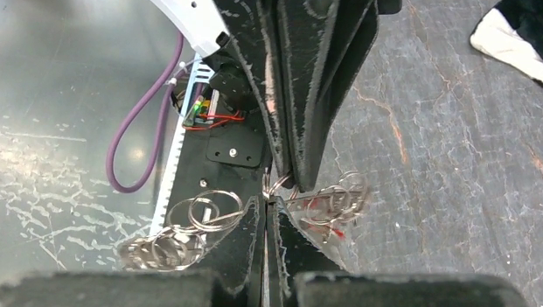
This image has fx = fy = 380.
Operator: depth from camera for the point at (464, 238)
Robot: About 44.2 centimetres
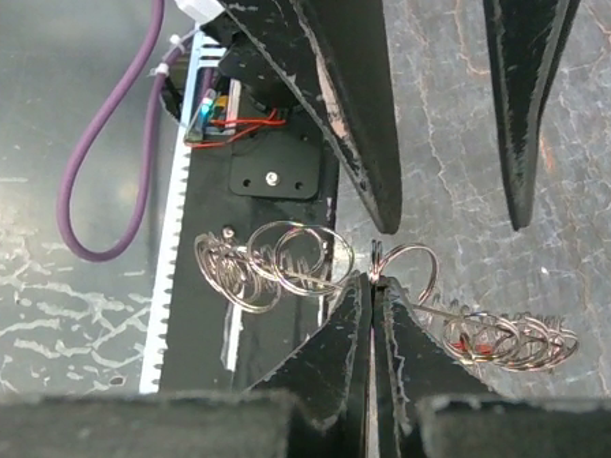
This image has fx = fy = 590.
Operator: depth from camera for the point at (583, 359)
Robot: About 40.6 centimetres
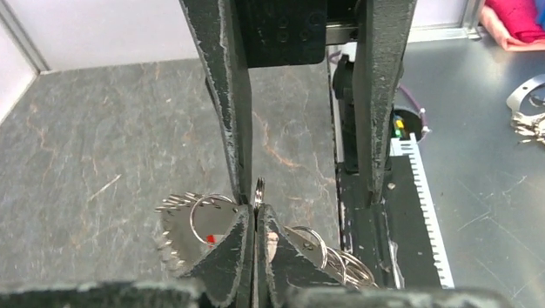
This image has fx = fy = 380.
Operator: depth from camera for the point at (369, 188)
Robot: About 13.8 centimetres
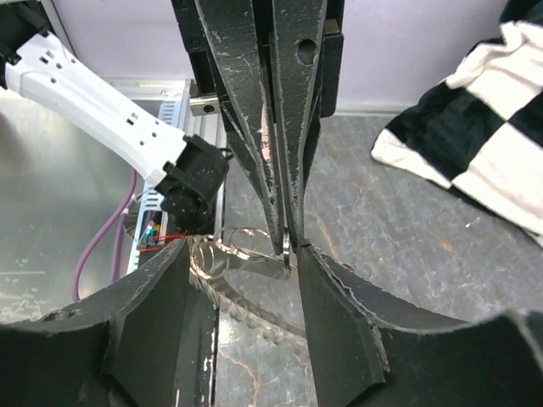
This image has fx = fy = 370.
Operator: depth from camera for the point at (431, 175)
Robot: About 61.6 centimetres
